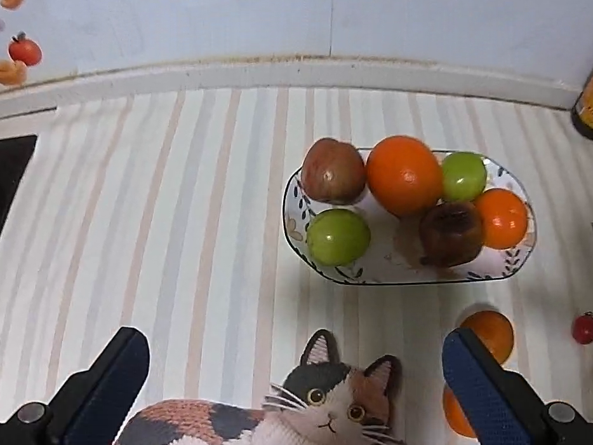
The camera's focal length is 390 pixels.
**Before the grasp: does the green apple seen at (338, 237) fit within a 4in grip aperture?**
Yes.

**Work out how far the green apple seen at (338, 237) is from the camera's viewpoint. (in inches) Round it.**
13in.

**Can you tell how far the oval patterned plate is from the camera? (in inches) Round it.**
15in.

